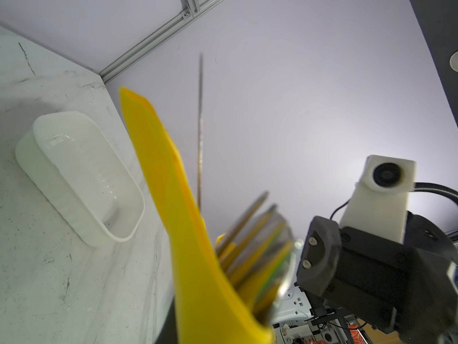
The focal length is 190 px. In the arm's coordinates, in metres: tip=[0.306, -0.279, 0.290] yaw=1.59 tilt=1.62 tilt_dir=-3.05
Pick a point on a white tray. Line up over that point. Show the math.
White tray: at (57, 190)
Where the gripper would land: below the picture
Gap right in the picture ~ -0.063 m
Gap up in the picture ~ 0.210 m
Picture right, in the arm's axes = (cos(yaw), sin(yaw)) = (cos(1.59), sin(1.59)) = (-0.019, 1.000)
Picture up, in the arm's axes = (-sin(yaw), cos(yaw)) = (-1.000, -0.019)
Move = gap right * picture right + gap up * picture up = -0.063 * (-0.019, 1.000) + 0.210 * (-1.000, -0.019) = (-0.209, -0.067) m
Goal = tip + move = (0.306, -0.279) + (-0.209, -0.067) = (0.097, -0.346) m
Distance to move = sqrt((-0.209)**2 + (-0.067)**2) = 0.219 m
Lined up before the move (within 0.02 m)? 0.219 >= 0.02, so no
